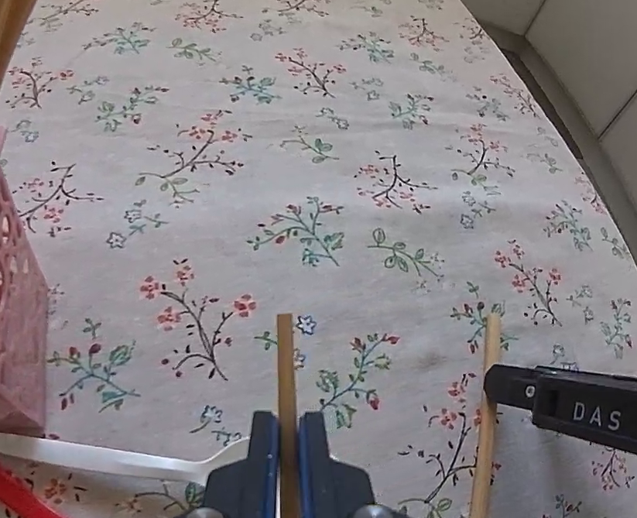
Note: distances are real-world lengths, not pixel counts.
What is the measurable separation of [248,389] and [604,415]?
0.142 metres

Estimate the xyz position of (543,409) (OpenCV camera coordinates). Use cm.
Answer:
(8.9, 5.6, 16.4)

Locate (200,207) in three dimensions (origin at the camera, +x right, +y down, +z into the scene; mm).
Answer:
(-60, -27, 240)

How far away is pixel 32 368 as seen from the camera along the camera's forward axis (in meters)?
0.156

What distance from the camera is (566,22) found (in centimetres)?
90.4

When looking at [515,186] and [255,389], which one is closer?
[255,389]

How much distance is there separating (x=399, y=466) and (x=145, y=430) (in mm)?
111

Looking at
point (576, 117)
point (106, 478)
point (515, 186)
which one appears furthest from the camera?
point (576, 117)

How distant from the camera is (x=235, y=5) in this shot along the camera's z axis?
1.181 feet

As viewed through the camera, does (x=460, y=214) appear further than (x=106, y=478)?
Yes

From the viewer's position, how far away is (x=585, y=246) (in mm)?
304

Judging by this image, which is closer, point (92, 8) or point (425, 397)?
point (425, 397)

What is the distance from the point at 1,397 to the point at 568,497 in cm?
26.3

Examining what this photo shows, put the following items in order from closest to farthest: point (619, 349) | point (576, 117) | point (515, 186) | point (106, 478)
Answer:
1. point (106, 478)
2. point (619, 349)
3. point (515, 186)
4. point (576, 117)

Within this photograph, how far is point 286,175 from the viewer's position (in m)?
0.269

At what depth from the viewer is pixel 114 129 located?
260 mm

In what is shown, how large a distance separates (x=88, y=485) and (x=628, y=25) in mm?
1088

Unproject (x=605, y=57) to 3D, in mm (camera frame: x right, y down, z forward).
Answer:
(610, -439, 814)

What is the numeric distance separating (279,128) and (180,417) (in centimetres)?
18.5

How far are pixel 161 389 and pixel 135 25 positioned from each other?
280mm

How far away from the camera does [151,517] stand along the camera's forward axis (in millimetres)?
157

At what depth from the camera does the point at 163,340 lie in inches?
7.78

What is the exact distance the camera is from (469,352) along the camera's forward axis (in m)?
0.236
